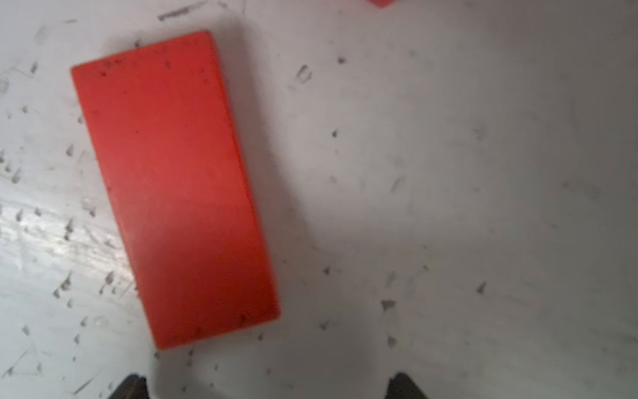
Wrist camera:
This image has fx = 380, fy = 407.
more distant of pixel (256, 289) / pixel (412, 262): Pixel (412, 262).
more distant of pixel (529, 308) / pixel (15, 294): Pixel (529, 308).
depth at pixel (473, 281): 4 inches.
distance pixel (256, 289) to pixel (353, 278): 1 inch.
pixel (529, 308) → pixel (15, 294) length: 5 inches.
